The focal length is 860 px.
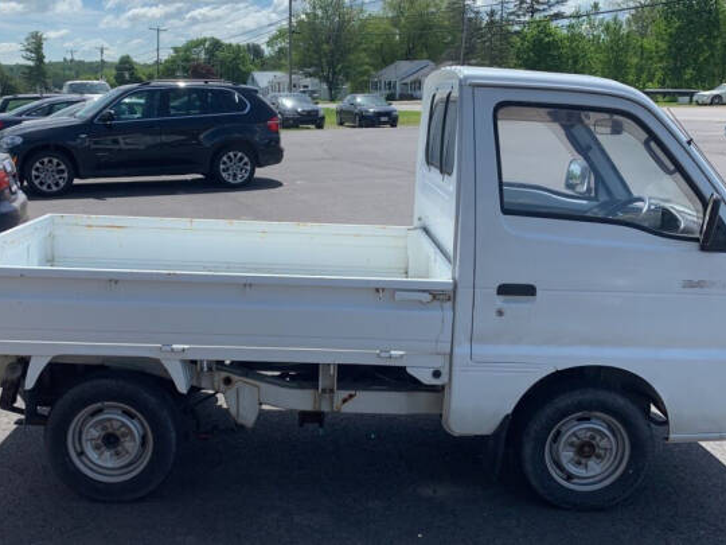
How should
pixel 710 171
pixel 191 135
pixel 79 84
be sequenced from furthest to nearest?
pixel 79 84, pixel 191 135, pixel 710 171

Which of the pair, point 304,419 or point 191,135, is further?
point 191,135

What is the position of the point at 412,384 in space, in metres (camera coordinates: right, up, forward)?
(0.24, -0.54, 4.17)

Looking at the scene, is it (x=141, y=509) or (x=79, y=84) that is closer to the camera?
(x=141, y=509)

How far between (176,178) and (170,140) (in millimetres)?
2058

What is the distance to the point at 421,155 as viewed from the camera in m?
5.07

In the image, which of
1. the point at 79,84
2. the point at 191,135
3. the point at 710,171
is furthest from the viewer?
the point at 79,84

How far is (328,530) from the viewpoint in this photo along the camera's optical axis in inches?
154

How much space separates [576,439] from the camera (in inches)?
162

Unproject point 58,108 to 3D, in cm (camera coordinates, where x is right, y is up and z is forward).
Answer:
(-742, 400, 2070)

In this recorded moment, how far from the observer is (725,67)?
231 feet

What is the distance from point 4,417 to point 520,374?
3.11m

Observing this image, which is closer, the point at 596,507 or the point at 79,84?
the point at 596,507

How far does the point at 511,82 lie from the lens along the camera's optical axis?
391 cm

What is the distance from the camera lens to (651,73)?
7722cm

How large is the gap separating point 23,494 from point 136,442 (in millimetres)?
658

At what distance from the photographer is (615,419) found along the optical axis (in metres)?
4.06

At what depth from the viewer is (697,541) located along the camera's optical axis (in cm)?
397

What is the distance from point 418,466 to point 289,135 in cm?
2789

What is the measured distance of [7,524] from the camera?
3.85 metres

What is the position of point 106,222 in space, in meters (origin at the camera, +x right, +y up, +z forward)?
(-1.59, 0.31, 5.27)

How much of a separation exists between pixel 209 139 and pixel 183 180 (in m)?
1.62

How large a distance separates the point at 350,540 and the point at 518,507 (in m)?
0.89
